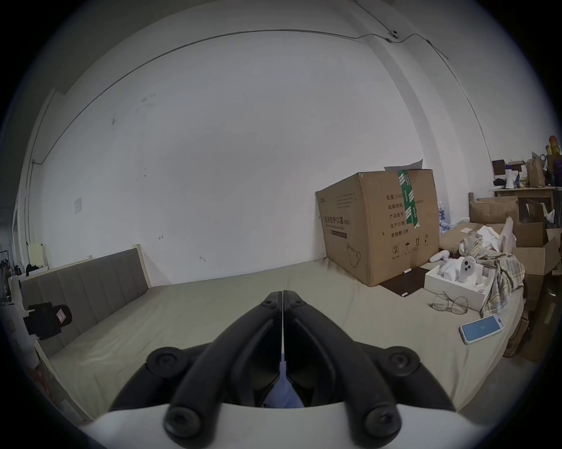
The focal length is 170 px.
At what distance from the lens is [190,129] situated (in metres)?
1.083

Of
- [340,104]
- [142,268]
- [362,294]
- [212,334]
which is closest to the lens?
[212,334]

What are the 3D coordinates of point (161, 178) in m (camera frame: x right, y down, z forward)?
(-0.955, -0.373, 1.077)

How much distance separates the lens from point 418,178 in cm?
62.6

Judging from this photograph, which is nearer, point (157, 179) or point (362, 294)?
point (362, 294)

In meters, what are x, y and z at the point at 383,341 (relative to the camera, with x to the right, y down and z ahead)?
(0.276, 0.315, 0.317)

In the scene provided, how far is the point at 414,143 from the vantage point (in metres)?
1.331

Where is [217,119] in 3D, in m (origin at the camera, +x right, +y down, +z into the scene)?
(-0.516, -0.851, 1.105)

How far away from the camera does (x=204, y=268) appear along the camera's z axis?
114.7cm

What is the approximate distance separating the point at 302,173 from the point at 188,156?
2.925ft

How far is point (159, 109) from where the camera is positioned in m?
1.026

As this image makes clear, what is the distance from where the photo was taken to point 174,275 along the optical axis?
1121 millimetres

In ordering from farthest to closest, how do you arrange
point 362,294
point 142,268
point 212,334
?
point 142,268, point 362,294, point 212,334

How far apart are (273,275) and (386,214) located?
75.0 centimetres

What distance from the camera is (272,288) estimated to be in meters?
0.831

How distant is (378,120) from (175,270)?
90.62 inches

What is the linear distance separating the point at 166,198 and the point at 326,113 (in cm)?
149.9

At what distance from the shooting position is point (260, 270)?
3.939 ft

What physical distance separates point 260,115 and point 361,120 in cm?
92.0

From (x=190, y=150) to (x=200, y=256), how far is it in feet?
2.705

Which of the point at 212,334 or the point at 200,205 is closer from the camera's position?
the point at 212,334

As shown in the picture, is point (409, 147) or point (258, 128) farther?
point (409, 147)

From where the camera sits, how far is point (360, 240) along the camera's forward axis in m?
0.684
